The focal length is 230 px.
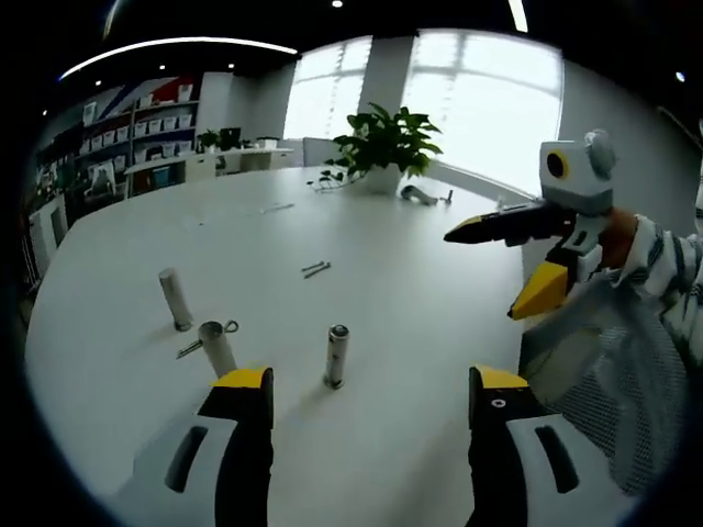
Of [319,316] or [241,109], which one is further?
[241,109]

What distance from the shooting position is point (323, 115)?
3060 mm

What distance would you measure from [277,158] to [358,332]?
10.626 feet

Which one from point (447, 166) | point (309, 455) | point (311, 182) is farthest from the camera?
point (447, 166)

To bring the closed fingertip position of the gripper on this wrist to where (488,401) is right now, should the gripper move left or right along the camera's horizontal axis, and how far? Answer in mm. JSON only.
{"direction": "right", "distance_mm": 46}

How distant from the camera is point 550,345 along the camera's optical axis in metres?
0.226

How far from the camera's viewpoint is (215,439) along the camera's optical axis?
4.7cm

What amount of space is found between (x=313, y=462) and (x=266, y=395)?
0.280ft

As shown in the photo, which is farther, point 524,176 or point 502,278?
point 524,176

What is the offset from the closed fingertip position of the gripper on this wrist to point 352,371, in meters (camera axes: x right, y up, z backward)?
(-0.016, -0.036, -0.080)

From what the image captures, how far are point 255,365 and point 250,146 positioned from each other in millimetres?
3898

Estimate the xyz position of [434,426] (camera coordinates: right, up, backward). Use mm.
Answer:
(57, -132, -155)

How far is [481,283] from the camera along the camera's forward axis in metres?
0.381

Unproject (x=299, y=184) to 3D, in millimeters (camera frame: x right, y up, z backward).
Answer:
(-248, 308, -797)

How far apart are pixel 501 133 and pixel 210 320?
2585 millimetres

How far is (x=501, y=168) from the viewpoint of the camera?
188.8 cm

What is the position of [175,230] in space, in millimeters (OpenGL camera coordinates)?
(-401, 80, -359)

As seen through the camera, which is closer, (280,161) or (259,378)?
(259,378)

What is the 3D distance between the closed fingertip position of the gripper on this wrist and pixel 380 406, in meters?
0.078

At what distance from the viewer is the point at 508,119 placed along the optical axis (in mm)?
1640

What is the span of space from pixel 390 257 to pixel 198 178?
2799mm

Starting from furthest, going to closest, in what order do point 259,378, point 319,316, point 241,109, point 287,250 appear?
point 241,109
point 287,250
point 319,316
point 259,378

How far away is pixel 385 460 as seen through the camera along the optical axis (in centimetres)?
12.6

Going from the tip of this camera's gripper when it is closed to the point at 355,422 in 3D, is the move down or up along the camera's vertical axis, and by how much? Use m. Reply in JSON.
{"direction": "down", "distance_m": 0.062}

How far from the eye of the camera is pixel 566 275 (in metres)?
0.102

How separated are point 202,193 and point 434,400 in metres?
0.808

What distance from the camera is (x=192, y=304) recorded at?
0.216 metres
